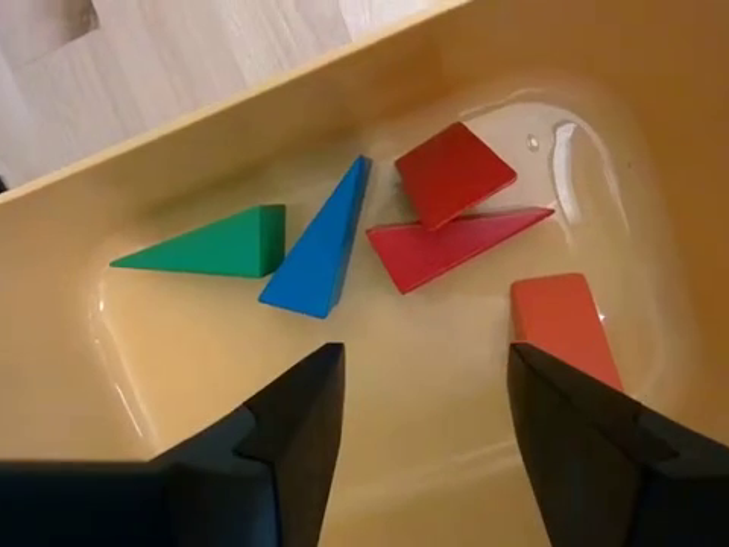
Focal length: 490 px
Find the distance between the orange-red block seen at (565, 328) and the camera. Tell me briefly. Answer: Roughly 6.5 inches.
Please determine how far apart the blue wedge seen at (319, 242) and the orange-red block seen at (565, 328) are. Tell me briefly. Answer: Roughly 3.6 inches in a straight line.
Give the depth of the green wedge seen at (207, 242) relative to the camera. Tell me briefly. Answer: About 7.4 inches.
